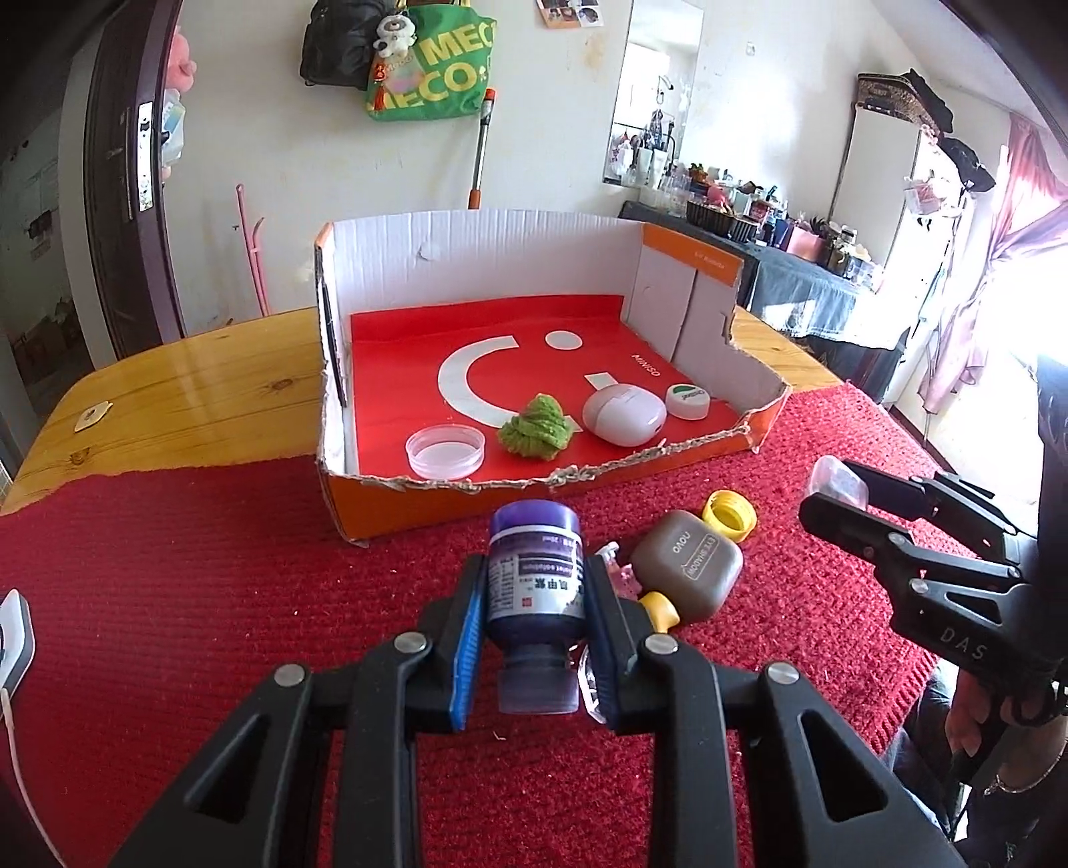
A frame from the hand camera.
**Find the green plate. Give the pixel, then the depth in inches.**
I can't see the green plate here.

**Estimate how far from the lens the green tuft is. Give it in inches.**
8.6 inches

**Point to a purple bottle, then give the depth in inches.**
(535, 588), 4.0 inches

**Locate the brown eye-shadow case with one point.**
(688, 565)

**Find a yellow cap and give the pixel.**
(731, 515)

